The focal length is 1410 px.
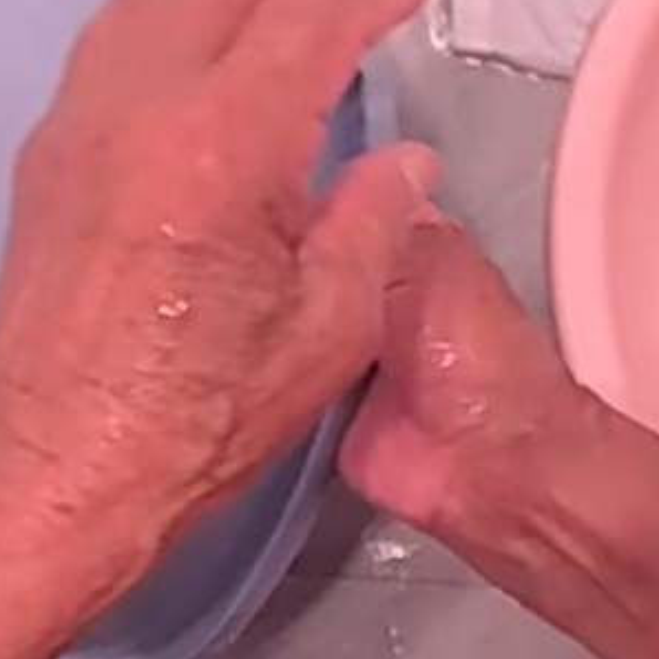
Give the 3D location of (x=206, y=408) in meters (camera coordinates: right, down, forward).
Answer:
(-0.022, 0.014, 0.263)

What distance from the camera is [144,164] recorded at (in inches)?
10.01

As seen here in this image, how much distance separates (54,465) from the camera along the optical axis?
0.850ft

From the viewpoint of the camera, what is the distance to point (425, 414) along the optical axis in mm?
389

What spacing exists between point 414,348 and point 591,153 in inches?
7.47

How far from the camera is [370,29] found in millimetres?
283

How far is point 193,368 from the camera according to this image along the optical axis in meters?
0.260

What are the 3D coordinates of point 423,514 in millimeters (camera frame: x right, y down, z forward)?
(27, 51, 400)

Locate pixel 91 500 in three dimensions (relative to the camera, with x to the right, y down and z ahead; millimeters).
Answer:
(-42, 30, 259)

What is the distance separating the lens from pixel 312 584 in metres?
0.665

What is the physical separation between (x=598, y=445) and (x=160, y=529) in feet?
0.513

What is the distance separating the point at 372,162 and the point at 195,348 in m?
0.069

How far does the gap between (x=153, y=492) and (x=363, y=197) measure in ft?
0.252

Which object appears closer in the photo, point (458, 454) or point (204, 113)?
point (204, 113)

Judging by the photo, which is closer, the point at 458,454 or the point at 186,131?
the point at 186,131

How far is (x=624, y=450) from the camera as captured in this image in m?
0.383

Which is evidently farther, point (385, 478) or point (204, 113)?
point (385, 478)

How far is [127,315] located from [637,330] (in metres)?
0.419

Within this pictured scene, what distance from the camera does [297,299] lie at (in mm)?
267

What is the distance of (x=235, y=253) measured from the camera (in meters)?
0.259

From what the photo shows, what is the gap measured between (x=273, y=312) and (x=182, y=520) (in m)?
0.041
